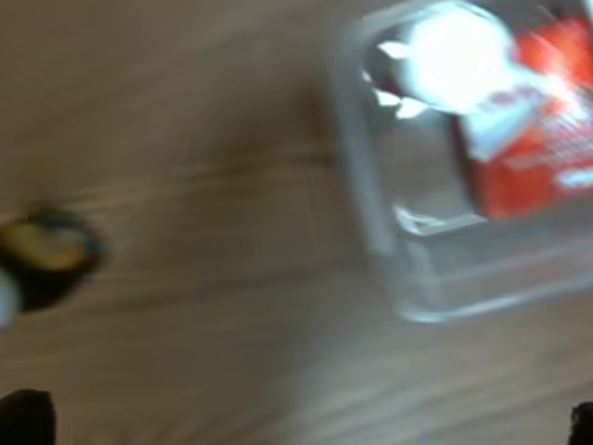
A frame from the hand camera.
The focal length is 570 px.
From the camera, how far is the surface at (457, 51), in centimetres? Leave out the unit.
17.8
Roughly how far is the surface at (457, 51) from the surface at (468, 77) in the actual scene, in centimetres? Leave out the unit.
0.9
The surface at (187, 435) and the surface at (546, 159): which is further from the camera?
surface at (187, 435)
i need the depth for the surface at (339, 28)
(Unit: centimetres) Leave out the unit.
31.2
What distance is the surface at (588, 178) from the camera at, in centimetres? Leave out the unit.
28.8
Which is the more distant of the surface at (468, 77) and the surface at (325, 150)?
surface at (325, 150)
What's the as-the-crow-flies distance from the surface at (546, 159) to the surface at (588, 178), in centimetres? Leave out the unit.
2.4
